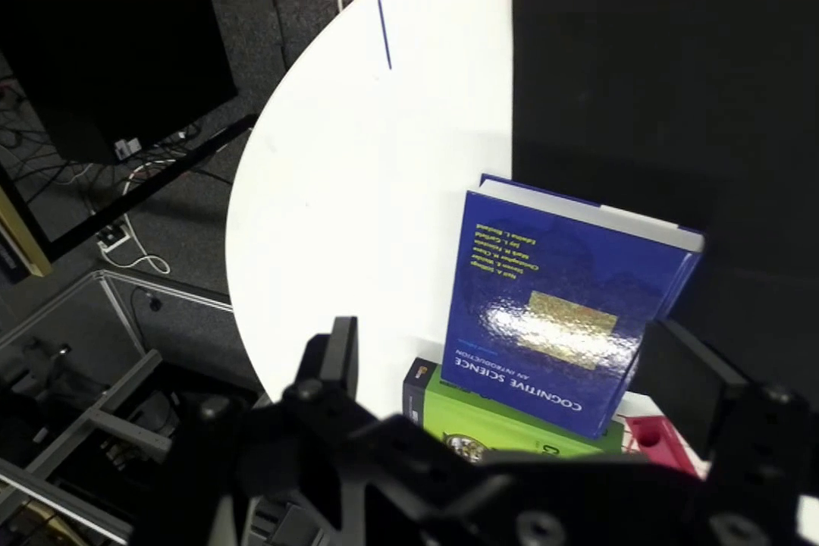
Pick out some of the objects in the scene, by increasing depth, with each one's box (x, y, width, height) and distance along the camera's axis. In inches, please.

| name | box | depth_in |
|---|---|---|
| blue book | [441, 174, 263, 264] | 18.3 |
| red plastic object | [626, 416, 72, 59] | 21.8 |
| green book | [403, 359, 220, 103] | 24.5 |

